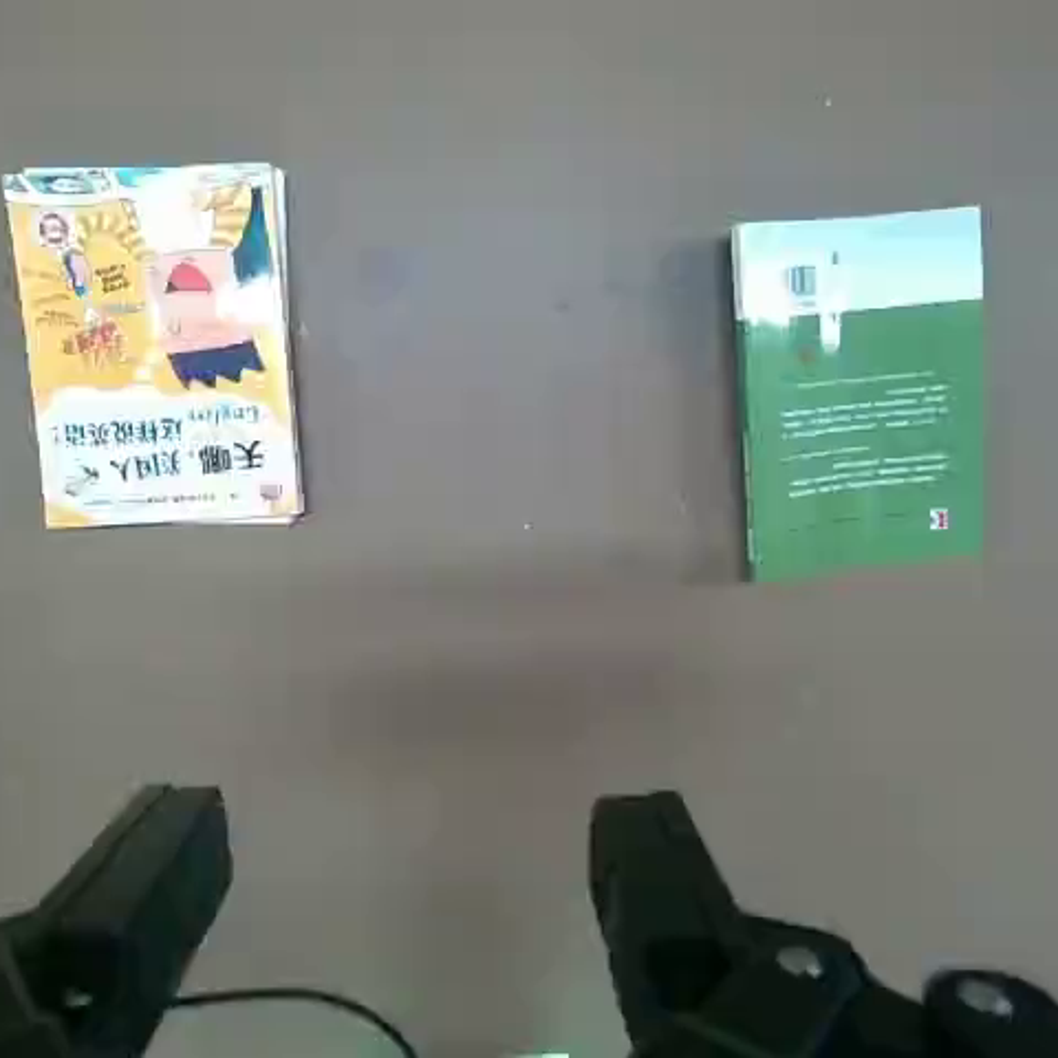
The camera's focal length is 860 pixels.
Operator: Between the orange book at (157, 340) and the green book at (858, 395), what's the distance? Write numbers in words.
Robot: nineteen inches
Operator: Looking at the orange book at (157, 340), how wide is it? Write numbers in words.
Robot: seven inches
Operator: Depth estimate for the orange book at (157, 340), please. Write numbers in words.
Robot: twenty-two inches
Operator: Can you tell how far the green book at (858, 395) is from the camera? Write numbers in words.
Robot: twenty-three inches
